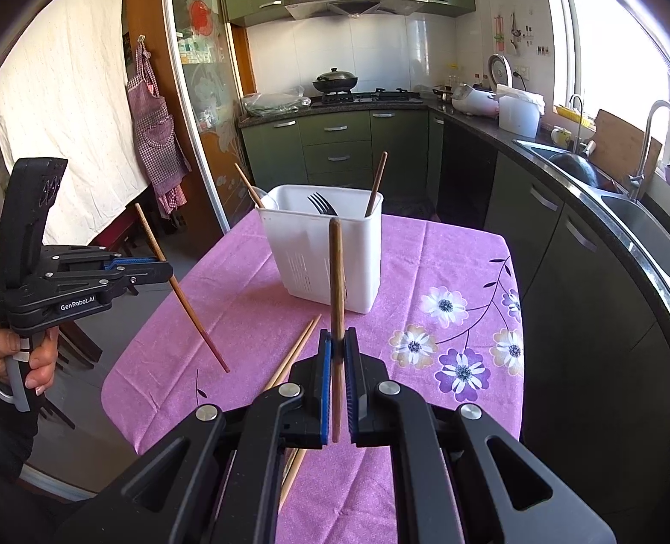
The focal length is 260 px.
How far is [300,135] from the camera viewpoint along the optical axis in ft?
5.218

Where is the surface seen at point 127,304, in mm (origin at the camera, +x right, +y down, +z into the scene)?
(-1521, 234, 1479)

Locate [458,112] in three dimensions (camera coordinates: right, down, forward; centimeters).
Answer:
(70.0, -90.6, 117.6)

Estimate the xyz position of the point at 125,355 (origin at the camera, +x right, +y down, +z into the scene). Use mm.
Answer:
(-365, 144, 335)

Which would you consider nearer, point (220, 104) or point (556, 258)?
point (556, 258)

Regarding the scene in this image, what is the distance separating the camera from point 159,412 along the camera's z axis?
0.866 feet

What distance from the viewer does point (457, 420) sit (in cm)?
6.4

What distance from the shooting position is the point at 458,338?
31.2cm

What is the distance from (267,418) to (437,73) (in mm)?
2467

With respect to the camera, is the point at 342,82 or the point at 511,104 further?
the point at 342,82

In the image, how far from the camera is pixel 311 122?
152.6 centimetres

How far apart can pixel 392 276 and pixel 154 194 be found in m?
1.412

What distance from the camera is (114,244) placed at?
133.9 centimetres

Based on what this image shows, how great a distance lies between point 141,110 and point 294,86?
131.4cm

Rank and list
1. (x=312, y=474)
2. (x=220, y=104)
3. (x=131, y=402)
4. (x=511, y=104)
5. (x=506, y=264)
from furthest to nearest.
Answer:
1. (x=220, y=104)
2. (x=511, y=104)
3. (x=506, y=264)
4. (x=131, y=402)
5. (x=312, y=474)

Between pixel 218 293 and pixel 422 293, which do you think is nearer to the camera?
pixel 422 293

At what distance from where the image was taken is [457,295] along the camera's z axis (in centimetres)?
36.4

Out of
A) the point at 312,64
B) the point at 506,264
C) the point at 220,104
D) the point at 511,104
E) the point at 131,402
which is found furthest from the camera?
the point at 312,64

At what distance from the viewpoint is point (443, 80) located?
64.60 inches

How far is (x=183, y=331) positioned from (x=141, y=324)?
4.591 ft

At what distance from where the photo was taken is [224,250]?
20.32 inches

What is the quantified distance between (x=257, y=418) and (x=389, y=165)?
190.0cm
